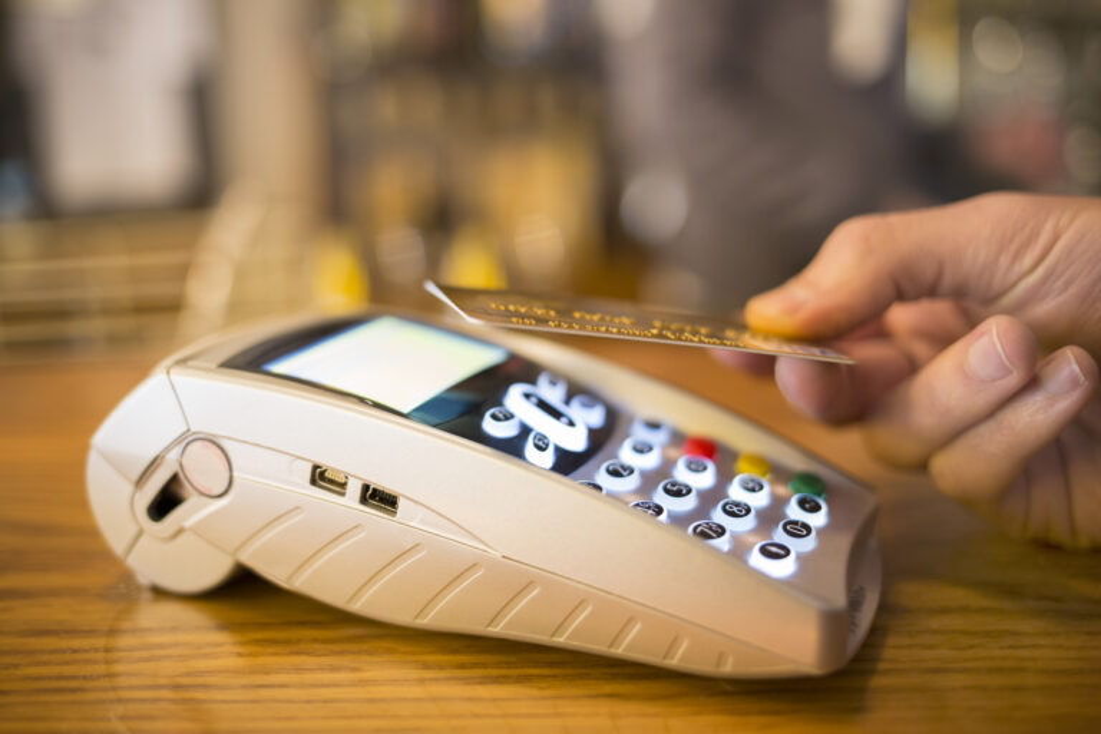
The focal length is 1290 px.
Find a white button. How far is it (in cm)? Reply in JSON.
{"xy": [546, 417], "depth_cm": 26.1}
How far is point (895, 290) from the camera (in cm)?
29.5
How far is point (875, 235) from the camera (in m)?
0.292
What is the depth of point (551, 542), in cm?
23.4
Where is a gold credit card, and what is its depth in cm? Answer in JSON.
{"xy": [618, 320], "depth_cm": 27.0}
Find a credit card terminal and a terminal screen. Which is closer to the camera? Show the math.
Credit card terminal: at (489, 495), depth: about 23.8 cm
Terminal screen: at (390, 361), depth: about 27.0 cm
Depths: 23.8 < 27.0
Closer: credit card terminal
